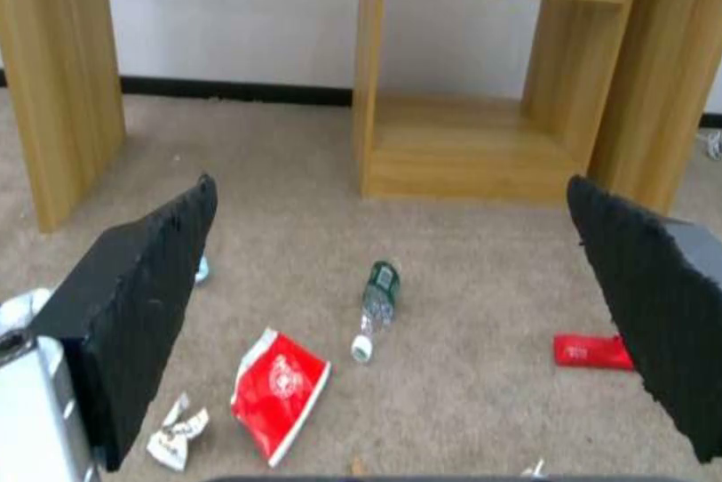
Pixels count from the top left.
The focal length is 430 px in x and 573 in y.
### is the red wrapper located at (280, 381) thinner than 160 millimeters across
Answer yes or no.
Yes.

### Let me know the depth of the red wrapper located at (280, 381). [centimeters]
Approximately 59.1 centimeters.

